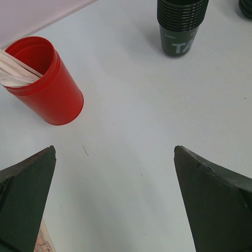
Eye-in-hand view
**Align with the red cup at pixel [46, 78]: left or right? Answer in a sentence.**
The side of the gripper that the red cup at pixel [46, 78] is on is the left.

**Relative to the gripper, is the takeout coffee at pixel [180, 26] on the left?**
no

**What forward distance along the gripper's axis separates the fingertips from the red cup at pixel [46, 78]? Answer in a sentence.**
The fingertips would draw even with the red cup at pixel [46, 78] after a forward move of 18.5 centimetres.

